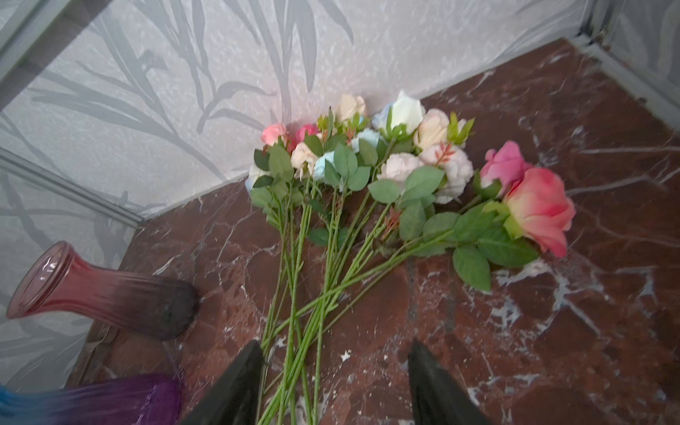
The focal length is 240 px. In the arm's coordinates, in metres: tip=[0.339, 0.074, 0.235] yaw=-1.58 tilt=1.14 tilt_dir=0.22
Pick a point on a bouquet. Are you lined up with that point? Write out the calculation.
Bouquet: pixel (397, 155)
Spot straight below the gripper: (424, 378)
Error right in the picture ≈ 0.032 m (measured in the arm's xy plane; from this camera angle, the point appears left of the landing spot)
Error up in the picture ≈ 0.245 m
Picture right, in the arm's axes = (cos(yaw), sin(yaw)) = (cos(-1.58), sin(-1.58)) = (-0.009, -1.000)
Picture up, in the arm's axes = (-sin(yaw), cos(yaw)) = (1.000, -0.009)
Move = error right × picture right + error up × picture up = 0.032 × (-0.009, -1.000) + 0.245 × (1.000, -0.009) = (0.245, -0.034) m
Target = tip + move = (0.339, 0.074) + (0.245, -0.034) = (0.584, 0.040) m
Distance to move = √(0.245² + (-0.034)²) = 0.247 m
Lined up (within 0.02 m)? 0.247 ≥ 0.02, so no
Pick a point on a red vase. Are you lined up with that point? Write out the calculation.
Red vase: pixel (147, 304)
Spot straight below the gripper: (424, 378)
Error right in the picture ≈ -0.412 m
Error up in the picture ≈ 0.107 m
Picture right, in the arm's axes = (cos(yaw), sin(yaw)) = (cos(-1.58), sin(-1.58)) = (-0.009, -1.000)
Picture up, in the arm's axes = (-sin(yaw), cos(yaw)) = (1.000, -0.009)
Move = error right × picture right + error up × picture up = -0.412 × (-0.009, -1.000) + 0.107 × (1.000, -0.009) = (0.111, 0.411) m
Target = tip + move = (0.339, 0.074) + (0.111, 0.411) = (0.450, 0.485) m
Distance to move = √(0.111² + 0.411²) = 0.426 m
Lined up (within 0.02 m)? 0.426 ≥ 0.02, so no
